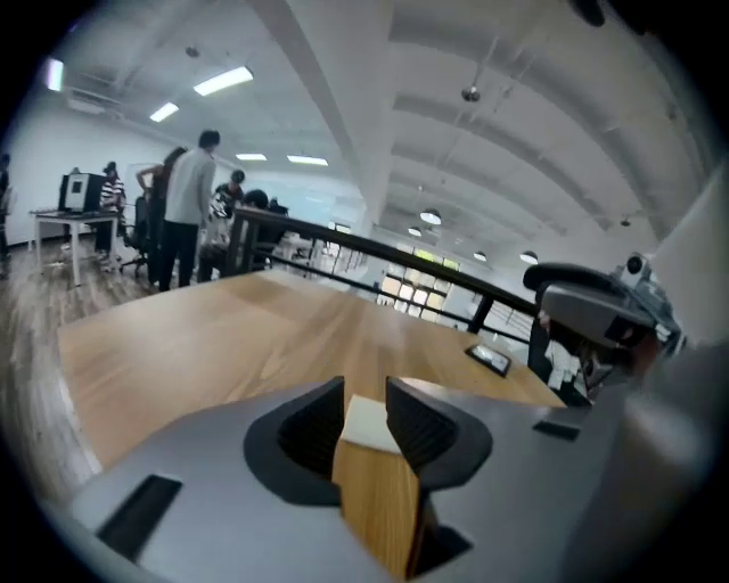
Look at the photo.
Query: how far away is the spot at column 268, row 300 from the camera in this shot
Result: Looks like 47.3 cm.
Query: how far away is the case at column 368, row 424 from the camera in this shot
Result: Looks like 20.0 cm.
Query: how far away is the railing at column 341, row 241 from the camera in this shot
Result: Looks like 83.6 cm.
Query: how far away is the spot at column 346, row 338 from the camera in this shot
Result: Looks like 41.2 cm.
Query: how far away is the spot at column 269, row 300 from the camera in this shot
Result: Looks like 47.5 cm.
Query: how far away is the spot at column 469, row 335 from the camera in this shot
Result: Looks like 68.9 cm.
